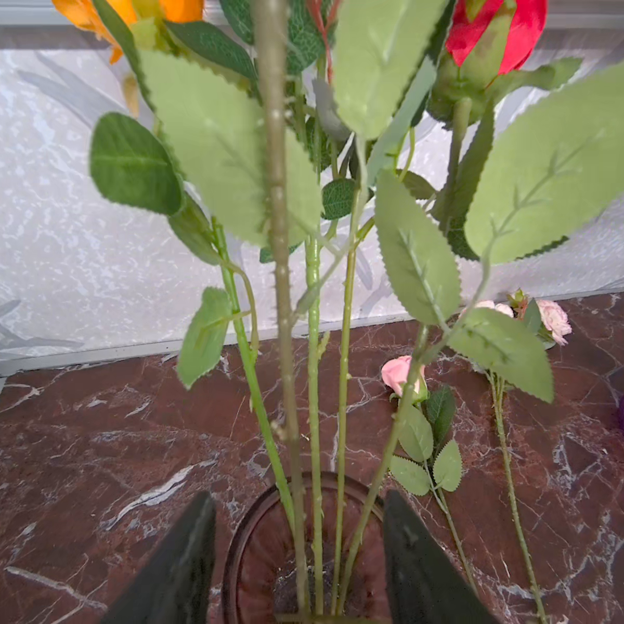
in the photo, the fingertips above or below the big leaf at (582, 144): below
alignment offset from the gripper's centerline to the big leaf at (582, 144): 8.8 cm to the right, 8.2 cm up
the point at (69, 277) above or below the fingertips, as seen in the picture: above
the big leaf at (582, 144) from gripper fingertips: 13.2 cm
